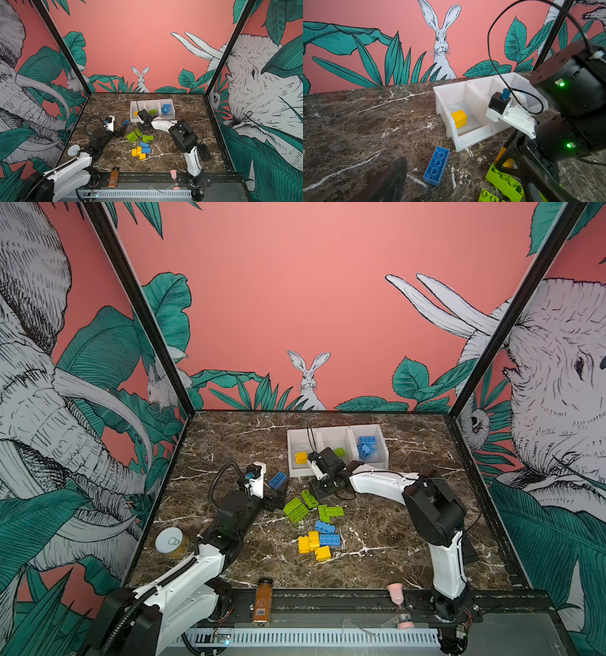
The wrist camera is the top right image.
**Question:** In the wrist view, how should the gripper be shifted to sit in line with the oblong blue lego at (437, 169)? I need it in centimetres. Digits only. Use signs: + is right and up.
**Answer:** -4.7, -13.3

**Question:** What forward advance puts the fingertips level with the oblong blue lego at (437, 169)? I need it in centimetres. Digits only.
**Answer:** 8.2

